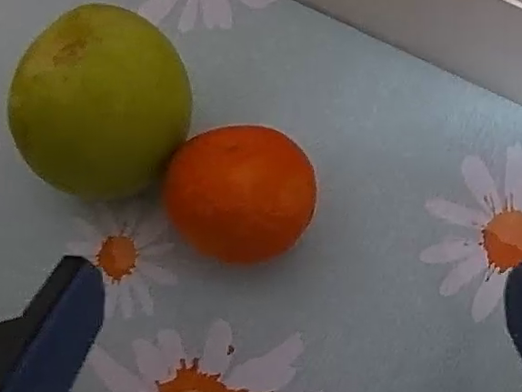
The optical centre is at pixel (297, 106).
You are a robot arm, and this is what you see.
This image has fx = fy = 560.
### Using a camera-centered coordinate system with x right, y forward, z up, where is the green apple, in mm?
(-47, 126, 3)

